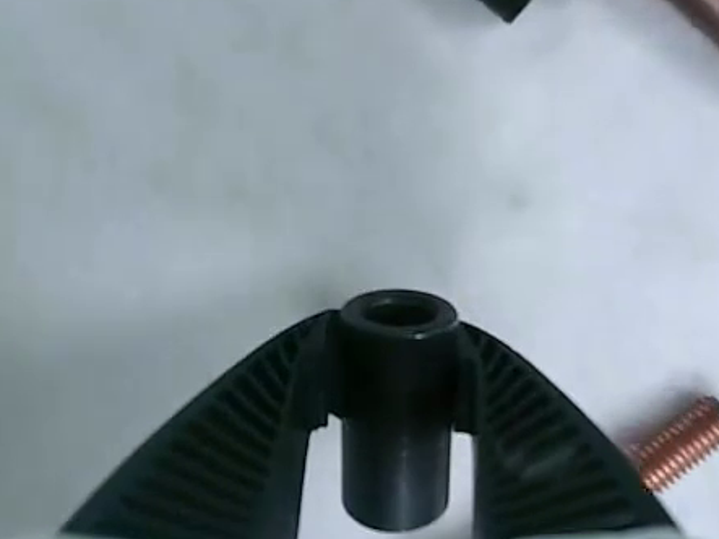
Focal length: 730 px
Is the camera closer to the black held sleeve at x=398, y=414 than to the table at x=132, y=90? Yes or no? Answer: yes
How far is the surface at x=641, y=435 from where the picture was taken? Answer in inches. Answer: about 5.8in
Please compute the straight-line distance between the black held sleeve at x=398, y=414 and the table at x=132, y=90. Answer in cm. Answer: about 8.1cm
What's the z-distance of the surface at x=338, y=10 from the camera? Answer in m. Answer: about 0.138m
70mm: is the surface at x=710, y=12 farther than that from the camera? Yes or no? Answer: yes
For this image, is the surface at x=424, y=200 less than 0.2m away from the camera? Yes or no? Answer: yes
